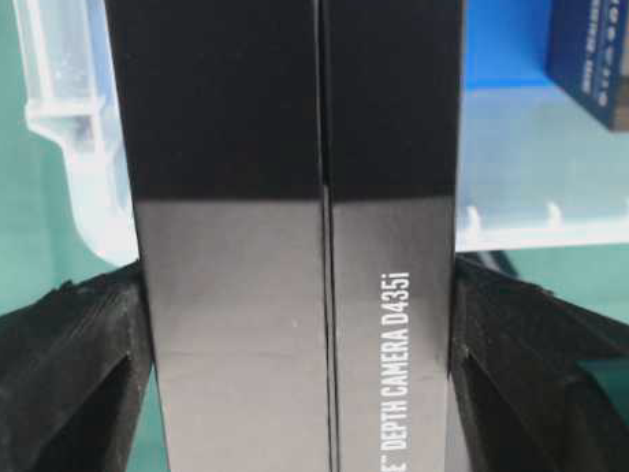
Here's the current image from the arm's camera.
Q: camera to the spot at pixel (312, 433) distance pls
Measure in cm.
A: About 16.5 cm.
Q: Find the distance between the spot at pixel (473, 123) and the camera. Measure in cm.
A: About 41.9 cm.
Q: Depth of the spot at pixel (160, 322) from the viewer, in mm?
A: About 155 mm.
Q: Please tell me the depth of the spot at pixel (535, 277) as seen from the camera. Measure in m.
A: About 0.511 m.
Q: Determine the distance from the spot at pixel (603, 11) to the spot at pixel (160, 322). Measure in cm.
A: About 29.0 cm.
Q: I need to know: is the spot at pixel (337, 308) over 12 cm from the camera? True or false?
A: True.
